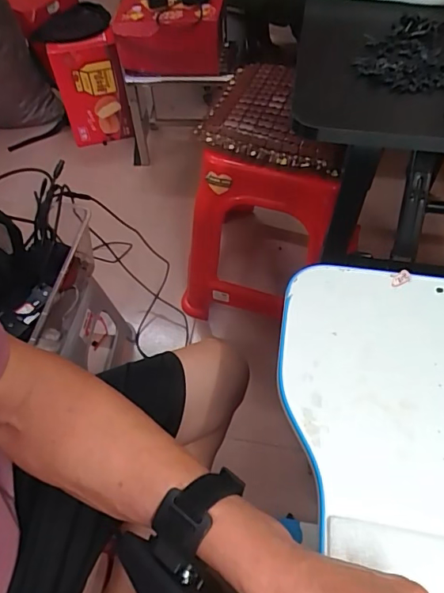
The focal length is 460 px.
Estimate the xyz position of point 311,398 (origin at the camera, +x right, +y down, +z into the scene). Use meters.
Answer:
(0.076, 0.087, 0.400)

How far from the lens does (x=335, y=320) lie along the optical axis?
44.4 centimetres

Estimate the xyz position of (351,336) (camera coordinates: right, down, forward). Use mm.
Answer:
(121, 37, 437)

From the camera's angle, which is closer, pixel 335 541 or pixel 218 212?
pixel 335 541

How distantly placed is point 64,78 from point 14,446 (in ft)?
4.80

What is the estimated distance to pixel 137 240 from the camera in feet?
4.29

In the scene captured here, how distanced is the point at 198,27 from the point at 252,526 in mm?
1260

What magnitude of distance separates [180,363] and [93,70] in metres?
1.21

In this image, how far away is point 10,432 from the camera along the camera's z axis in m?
0.35

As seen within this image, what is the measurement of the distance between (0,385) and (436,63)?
52.6 cm

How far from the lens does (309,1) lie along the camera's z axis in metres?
0.61

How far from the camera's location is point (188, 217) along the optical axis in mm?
1530

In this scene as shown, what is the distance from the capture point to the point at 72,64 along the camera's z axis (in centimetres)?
148.1

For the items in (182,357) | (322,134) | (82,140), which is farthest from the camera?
(82,140)

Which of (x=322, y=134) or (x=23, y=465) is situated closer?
(x=23, y=465)

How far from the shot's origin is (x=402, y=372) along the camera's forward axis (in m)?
0.41

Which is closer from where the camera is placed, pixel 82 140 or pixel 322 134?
pixel 322 134

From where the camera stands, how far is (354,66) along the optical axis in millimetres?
505

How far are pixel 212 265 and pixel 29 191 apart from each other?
0.42m

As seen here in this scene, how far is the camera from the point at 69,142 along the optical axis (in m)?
1.68

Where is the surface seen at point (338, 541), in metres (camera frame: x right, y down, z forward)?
(0.083, 0.174, 0.337)

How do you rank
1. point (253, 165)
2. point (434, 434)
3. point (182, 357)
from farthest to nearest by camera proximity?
point (253, 165)
point (182, 357)
point (434, 434)

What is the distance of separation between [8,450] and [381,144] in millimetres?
427
